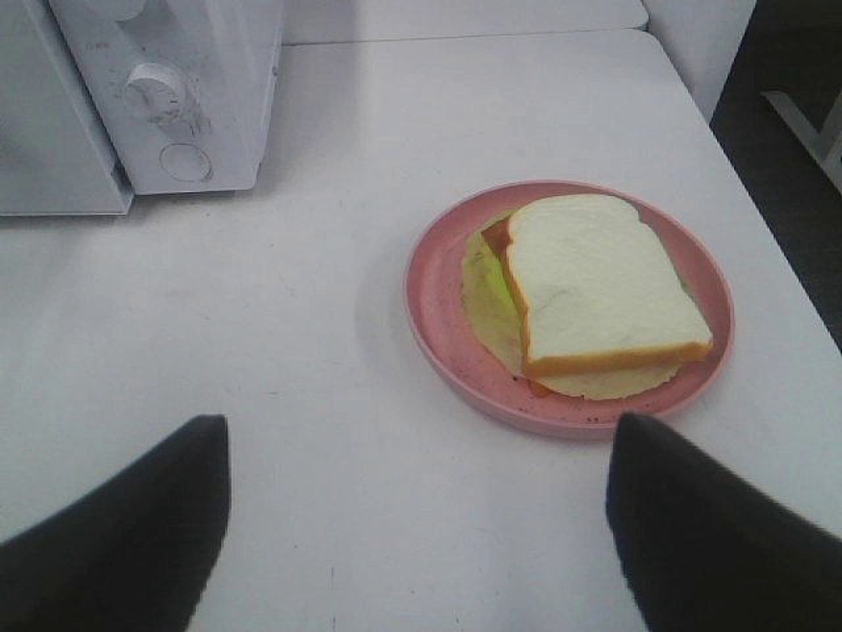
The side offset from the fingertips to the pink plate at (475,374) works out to 40 mm to the right.
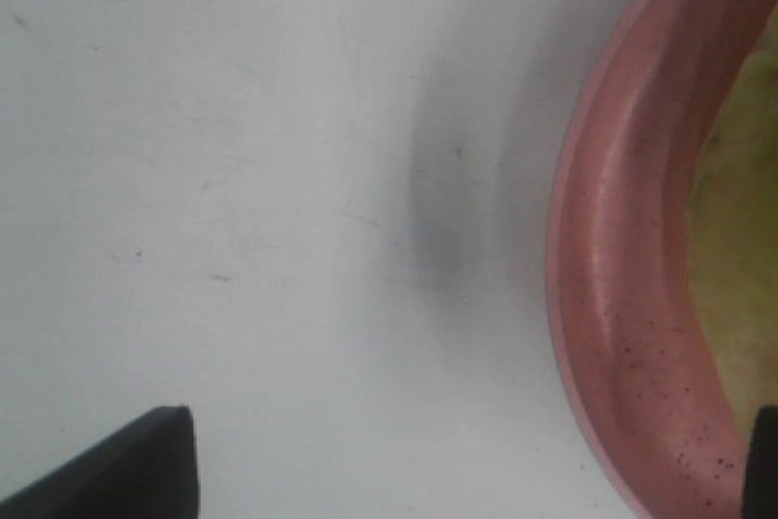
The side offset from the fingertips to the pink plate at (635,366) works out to 45 mm to the right.
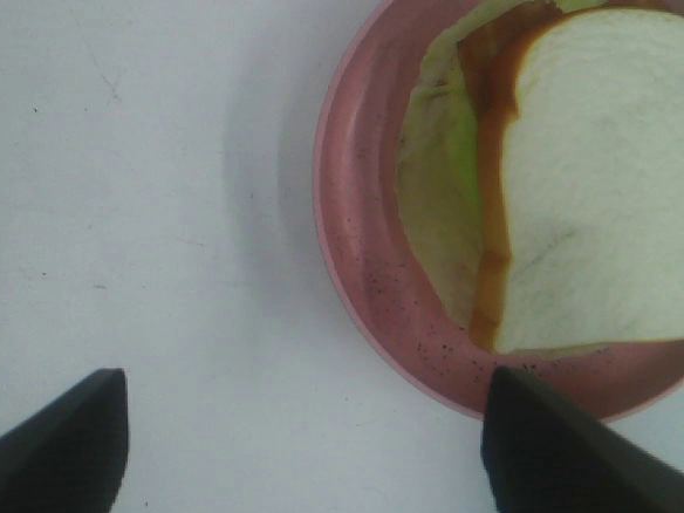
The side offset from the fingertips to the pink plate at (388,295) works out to 38 mm to the right.
